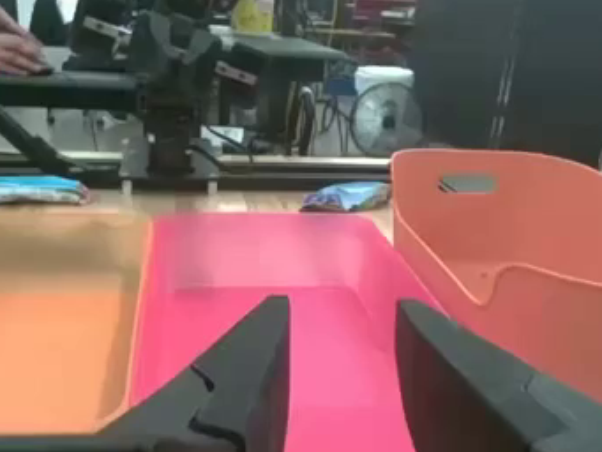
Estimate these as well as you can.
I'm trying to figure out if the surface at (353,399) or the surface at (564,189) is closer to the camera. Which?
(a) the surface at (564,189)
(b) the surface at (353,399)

b

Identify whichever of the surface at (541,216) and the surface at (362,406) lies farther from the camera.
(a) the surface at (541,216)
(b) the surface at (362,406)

a

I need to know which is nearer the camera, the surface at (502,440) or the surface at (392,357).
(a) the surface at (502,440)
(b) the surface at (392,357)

a

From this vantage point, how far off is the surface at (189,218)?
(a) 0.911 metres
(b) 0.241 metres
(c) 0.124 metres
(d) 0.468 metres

d

